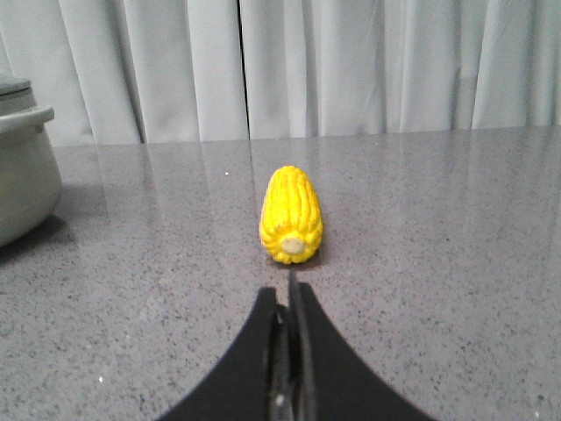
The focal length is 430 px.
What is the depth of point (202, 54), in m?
0.724
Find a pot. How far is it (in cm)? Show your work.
Position in the image: (30, 175)
Edge pixels: (30, 88), (30, 229)
Size in the image = 229 - 88 = 141 px
Actual size ≈ 13.7 cm
Depth = focal length · actual size / size in the image = 430 · 13.7 / 141 = 41.8 cm
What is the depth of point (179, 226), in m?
0.432
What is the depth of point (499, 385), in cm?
22.1
